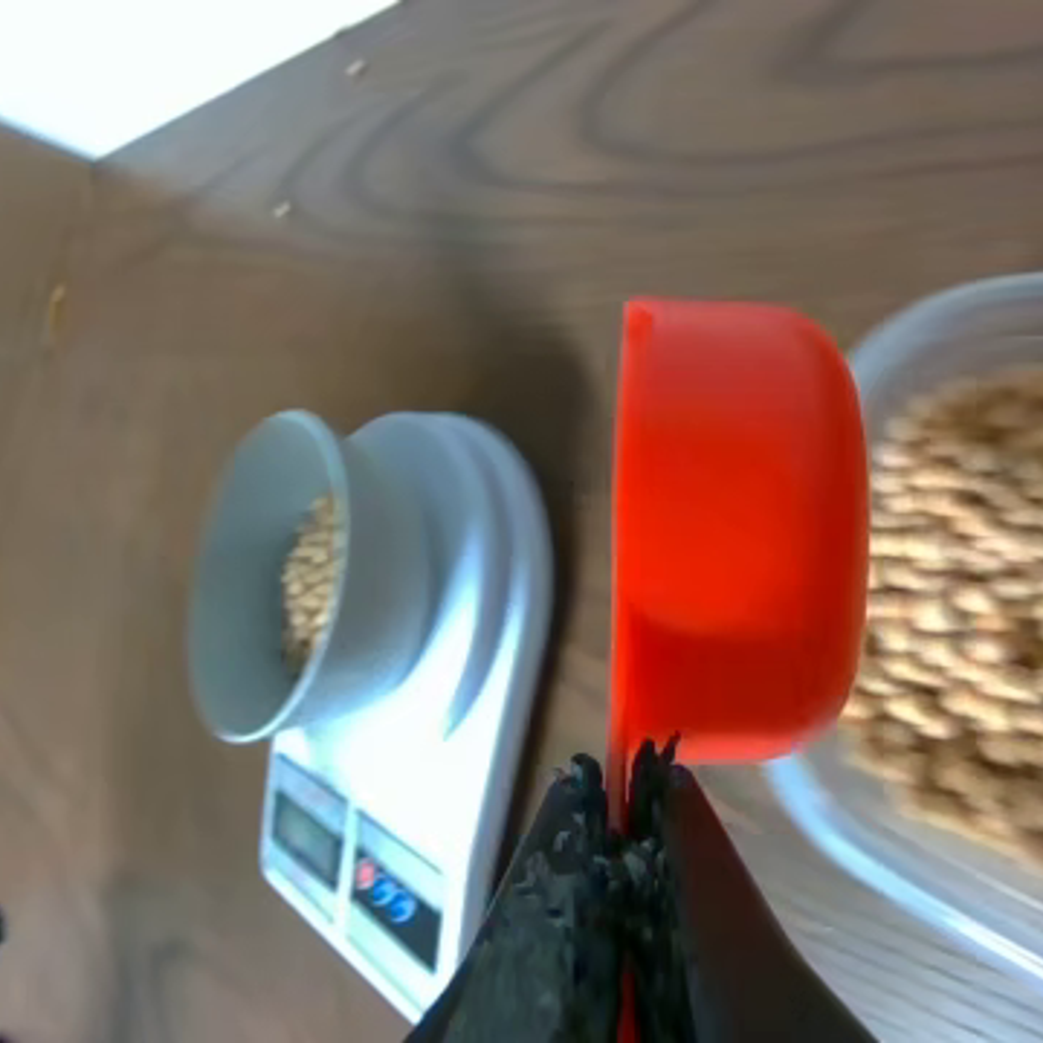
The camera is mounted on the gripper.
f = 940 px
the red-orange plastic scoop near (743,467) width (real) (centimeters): 2.9
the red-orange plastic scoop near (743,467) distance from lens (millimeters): 105
